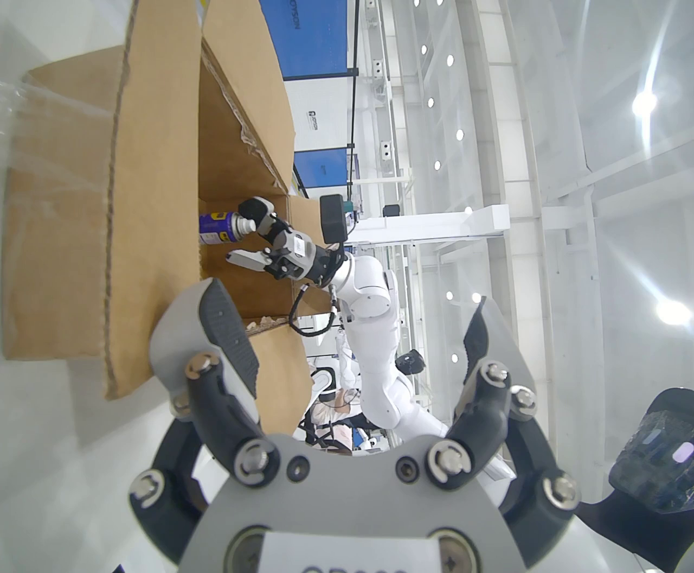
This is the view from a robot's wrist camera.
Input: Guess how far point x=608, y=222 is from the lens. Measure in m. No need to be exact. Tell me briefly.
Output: About 3.5 m.
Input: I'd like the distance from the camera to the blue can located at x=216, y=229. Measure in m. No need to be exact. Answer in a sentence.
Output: I'd estimate 0.4 m.
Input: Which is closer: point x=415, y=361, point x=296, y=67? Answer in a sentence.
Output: The closer one is point x=415, y=361.
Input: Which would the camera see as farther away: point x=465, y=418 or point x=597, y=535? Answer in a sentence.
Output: It would be point x=597, y=535.
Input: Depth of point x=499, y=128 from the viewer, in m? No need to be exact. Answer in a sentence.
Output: I'd say 4.5 m.
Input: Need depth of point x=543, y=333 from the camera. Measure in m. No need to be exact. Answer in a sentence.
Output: Its depth is about 4.6 m.
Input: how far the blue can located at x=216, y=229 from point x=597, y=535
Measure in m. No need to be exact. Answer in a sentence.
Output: It comes to 0.7 m.
